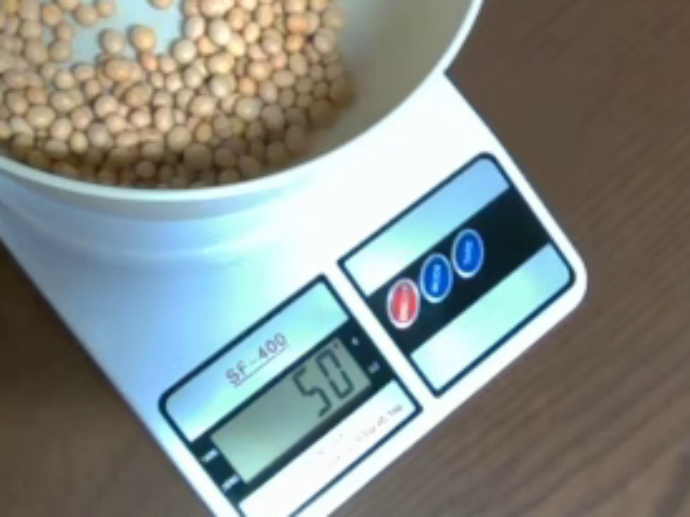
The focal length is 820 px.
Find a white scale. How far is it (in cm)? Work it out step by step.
Position in the image: (298, 324)
Endpoints: (97, 360), (453, 86)
Apparent size = sqrt((453 - 97)^2 + (360 - 86)^2) = 449 px
Actual size: about 15.0 cm
Distance = focal length * actual size / apparent size = 820 * 15.0 / 449 = 27.4 cm
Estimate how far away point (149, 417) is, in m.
0.250
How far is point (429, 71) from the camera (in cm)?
19.1
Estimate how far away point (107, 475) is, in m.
0.264
